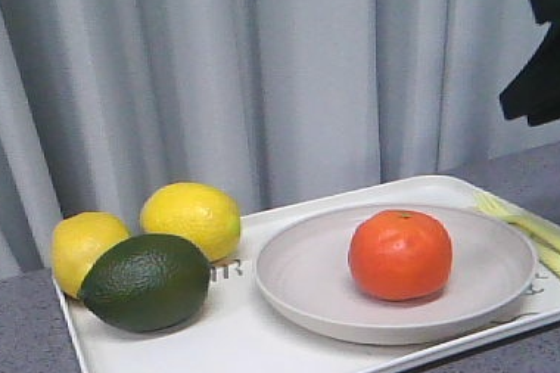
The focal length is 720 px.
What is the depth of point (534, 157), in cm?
75.7
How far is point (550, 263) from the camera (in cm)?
53.1
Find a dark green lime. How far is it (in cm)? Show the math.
Position in the image: (148, 282)
Endpoints: (83, 282), (208, 282)
Apparent span = 208 − 83 = 125 px
Actual span ≈ 8.1 cm
Depth = focal length × actual span / apparent span = 720 × 8.1 / 125 = 46.7 cm
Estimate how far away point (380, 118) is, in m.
0.731
